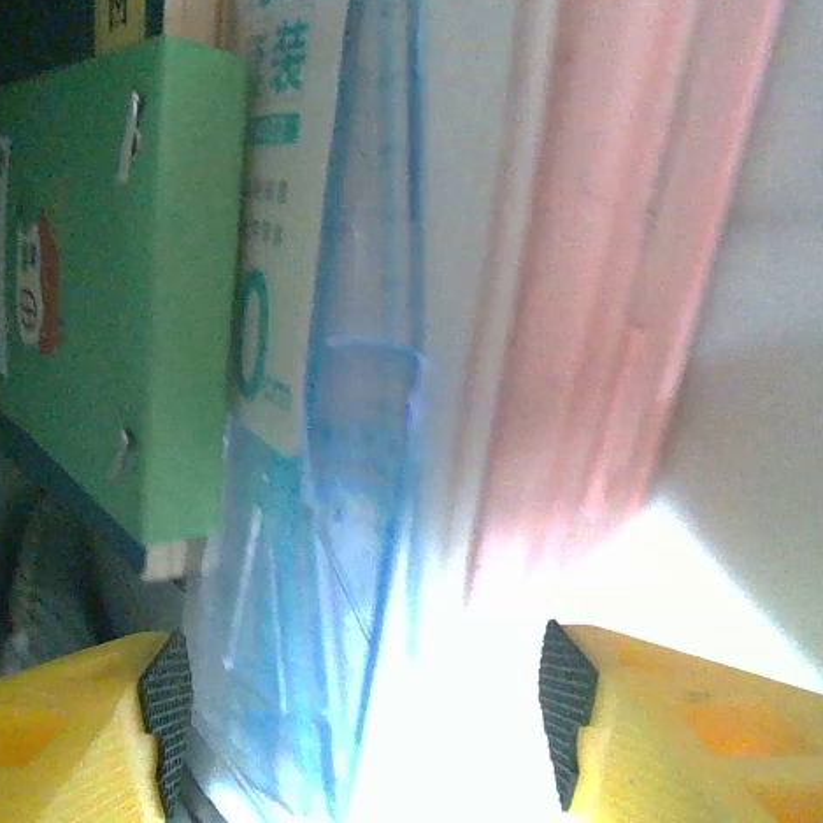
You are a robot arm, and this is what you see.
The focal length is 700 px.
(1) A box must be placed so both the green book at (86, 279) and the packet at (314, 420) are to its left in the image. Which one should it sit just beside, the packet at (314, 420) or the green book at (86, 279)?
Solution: The packet.
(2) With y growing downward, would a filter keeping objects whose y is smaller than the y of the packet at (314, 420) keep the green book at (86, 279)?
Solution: Yes.
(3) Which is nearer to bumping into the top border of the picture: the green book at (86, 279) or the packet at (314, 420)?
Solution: The green book.
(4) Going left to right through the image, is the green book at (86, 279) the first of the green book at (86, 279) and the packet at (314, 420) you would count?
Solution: Yes.
